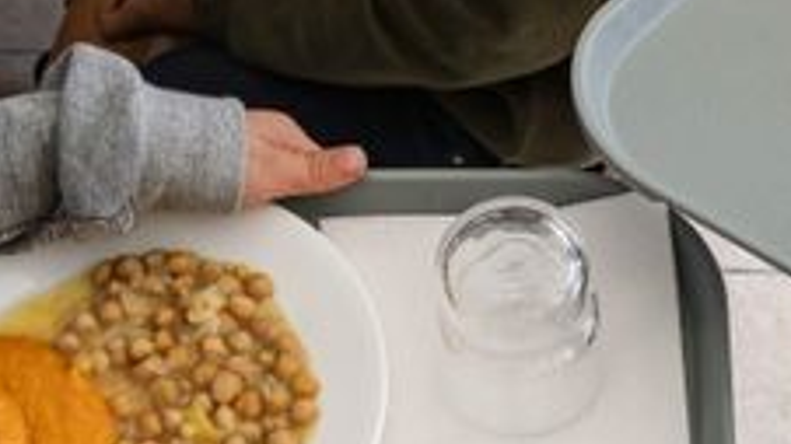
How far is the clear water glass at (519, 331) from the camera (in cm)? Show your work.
Edges: (519, 196), (519, 436)
Physical size ≈ 16.3 cm
Size in the image = 436 − 196 = 240 px
Focal length ≈ 1360 px
Depth = focal length × physical size / size in the image = 1360 × 16.3 / 240 = 92.4 cm
